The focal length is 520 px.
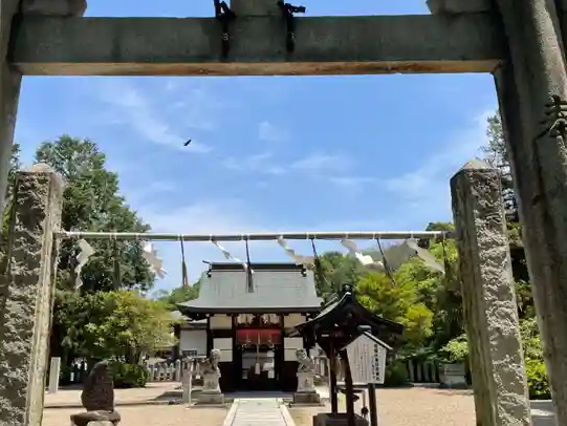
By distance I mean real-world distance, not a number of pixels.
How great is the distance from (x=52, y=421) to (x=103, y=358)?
1116cm

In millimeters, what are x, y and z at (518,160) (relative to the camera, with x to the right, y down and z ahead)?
(1632, -367, 3697)

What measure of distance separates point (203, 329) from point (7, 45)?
22281 mm

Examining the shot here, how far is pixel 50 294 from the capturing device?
3.93 metres

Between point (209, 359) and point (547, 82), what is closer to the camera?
point (547, 82)

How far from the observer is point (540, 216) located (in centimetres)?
344

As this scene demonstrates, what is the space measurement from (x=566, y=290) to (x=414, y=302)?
26.1m

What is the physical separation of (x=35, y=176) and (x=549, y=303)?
3.77 m

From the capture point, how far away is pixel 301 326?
9526mm

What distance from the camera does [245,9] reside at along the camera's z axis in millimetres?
3868

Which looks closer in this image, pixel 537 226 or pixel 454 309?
pixel 537 226

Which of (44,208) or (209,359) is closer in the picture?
(44,208)

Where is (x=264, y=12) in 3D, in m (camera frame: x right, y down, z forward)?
(-0.14, -1.49, 3.86)

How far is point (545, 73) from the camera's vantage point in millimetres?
3577

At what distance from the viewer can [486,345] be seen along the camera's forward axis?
388cm

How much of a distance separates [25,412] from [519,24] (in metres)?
4.41

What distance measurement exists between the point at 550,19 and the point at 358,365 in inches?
204

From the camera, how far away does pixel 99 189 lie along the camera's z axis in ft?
124

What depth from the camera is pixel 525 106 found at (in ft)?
11.9

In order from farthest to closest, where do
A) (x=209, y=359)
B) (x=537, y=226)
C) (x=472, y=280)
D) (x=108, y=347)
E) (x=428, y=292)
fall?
(x=428, y=292) > (x=108, y=347) > (x=209, y=359) > (x=472, y=280) > (x=537, y=226)

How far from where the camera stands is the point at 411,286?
2782 cm

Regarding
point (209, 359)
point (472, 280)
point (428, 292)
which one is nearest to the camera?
point (472, 280)

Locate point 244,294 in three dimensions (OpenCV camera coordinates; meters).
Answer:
(-1.87, 3.89, 24.51)
